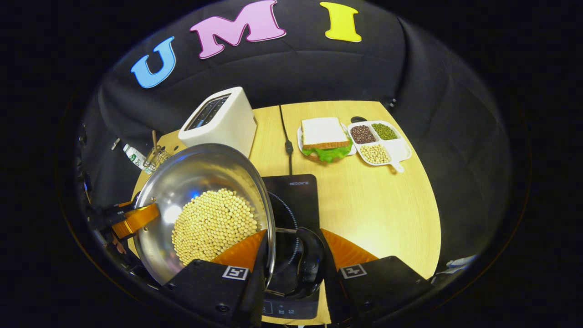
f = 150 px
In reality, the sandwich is 4.2 inches wide.
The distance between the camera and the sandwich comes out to 11.7 inches.
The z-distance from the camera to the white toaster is 9.9 inches.
